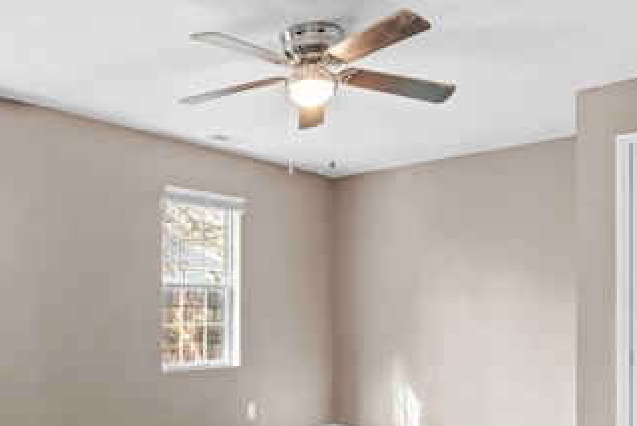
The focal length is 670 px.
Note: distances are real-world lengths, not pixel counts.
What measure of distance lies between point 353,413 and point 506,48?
386cm

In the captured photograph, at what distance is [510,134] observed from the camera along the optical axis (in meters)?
5.22

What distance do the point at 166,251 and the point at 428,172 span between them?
2418mm

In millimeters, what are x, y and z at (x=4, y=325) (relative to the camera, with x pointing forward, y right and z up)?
(3815, -1912, -682)

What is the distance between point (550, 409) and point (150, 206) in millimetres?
3345

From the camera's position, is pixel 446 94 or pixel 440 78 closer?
pixel 446 94

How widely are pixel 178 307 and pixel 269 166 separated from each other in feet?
5.20

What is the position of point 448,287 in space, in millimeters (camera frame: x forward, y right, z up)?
(5814, 1070, -641)

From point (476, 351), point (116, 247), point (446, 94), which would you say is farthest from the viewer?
point (476, 351)

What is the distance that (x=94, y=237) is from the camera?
4401mm

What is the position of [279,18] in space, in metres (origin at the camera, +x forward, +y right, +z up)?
(3.03, -0.19, 0.85)

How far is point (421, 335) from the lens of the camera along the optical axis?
592 centimetres

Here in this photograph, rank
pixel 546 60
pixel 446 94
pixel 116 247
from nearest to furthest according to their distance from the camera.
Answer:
pixel 446 94, pixel 546 60, pixel 116 247

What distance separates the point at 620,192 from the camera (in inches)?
159

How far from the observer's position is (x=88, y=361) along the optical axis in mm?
4261

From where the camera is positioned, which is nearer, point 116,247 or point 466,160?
point 116,247

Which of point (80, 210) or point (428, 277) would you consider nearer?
point (80, 210)

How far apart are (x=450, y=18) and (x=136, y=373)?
308 centimetres

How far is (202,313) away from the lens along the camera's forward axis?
5258mm

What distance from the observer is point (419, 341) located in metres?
5.92

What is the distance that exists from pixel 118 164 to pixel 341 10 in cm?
228

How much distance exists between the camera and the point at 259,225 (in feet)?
19.0

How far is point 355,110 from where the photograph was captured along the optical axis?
4439 millimetres
